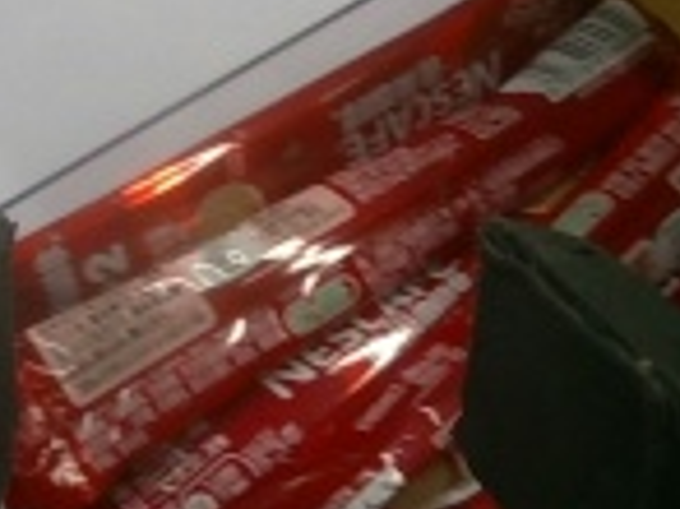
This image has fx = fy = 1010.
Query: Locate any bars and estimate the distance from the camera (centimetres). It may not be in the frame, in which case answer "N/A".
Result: <284, 363>, 15.8 centimetres
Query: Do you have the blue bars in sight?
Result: No.
